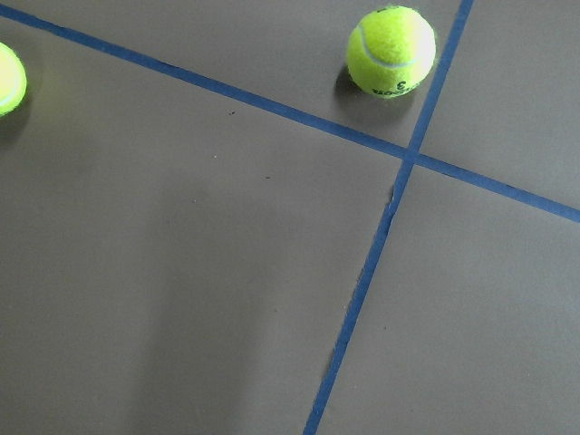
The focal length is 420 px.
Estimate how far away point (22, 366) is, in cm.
36.4
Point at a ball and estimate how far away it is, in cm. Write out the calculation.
Position in the image: (391, 43)
Opposite edges: (360, 21), (420, 81)
Apparent size = √((420 − 360)² + (81 − 21)²) = 85 px
Physical size ≈ 6.5 cm
Depth = focal length × physical size ÷ apparent size = 420 × 6.5 ÷ 85 = 32.1 cm
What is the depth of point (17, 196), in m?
0.370
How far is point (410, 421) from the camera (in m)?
0.355
